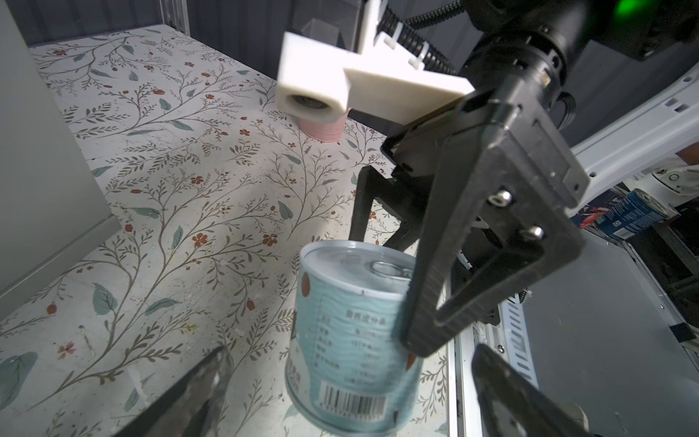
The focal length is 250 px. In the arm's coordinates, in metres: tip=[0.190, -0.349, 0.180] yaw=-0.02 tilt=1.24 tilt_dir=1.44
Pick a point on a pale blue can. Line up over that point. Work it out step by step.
Pale blue can: at (350, 372)
Where the gripper would land: (341, 366)
Offset right in the picture ≈ 0.005 m
Offset up in the picture ≈ -0.001 m
Picture right, in the arm's axes = (cos(yaw), sin(yaw)) = (cos(-0.02), sin(-0.02)) = (1.000, -0.020)
Picture up, in the arm's axes = (-sin(yaw), cos(yaw)) = (0.020, 1.000)
Move = offset right * picture right + offset up * picture up = 0.005 * (1.000, -0.020) + (-0.001) * (0.020, 1.000) = (0.005, -0.001) m
Target = tip + move = (0.190, -0.349) + (0.005, -0.001) = (0.195, -0.350) m
Distance to move = sqrt(0.005^2 + (-0.001)^2) = 0.005 m
Lined up to begin with (within 0.02 m)? 0.005 < 0.02, so yes
